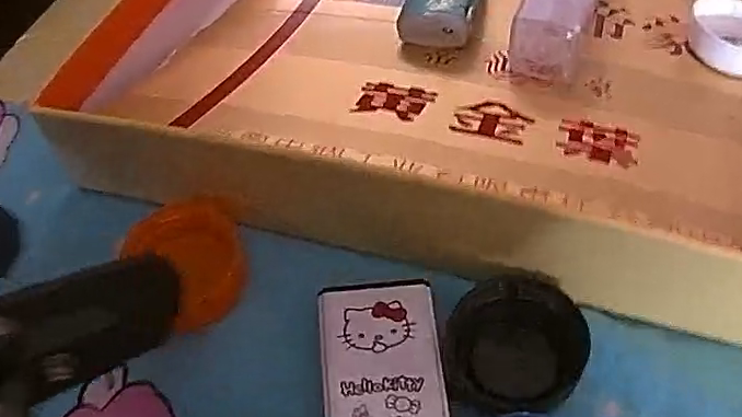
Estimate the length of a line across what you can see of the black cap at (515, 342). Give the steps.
Physical span ~ 3.1 cm
Edges: (443, 346), (590, 339)
Span in the image = sqrt((590 - 443)**2 + (346 - 339)**2) = 147 px
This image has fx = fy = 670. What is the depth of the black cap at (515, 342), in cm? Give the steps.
Distance = focal length * physical span / span in the image = 670 * 3.1 / 147 = 14.1 cm
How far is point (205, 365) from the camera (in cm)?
14.9
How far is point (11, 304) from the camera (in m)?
0.09
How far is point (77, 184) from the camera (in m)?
0.18
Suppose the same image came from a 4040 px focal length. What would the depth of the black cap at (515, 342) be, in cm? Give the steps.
Distance = focal length * physical span / span in the image = 4040 * 3.1 / 147 = 85.2 cm
